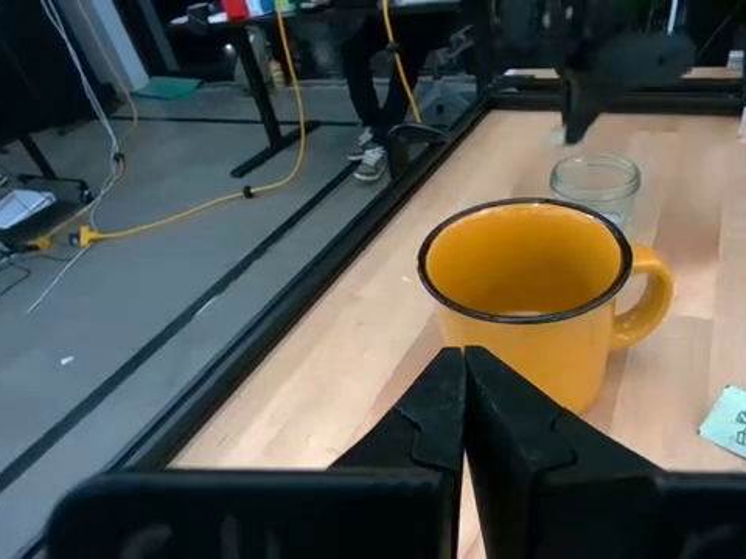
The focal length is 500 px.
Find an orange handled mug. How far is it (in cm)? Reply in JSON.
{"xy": [529, 261], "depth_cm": 31.6}
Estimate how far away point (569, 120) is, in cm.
46.1
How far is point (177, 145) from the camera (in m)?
3.544
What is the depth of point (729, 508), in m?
0.034
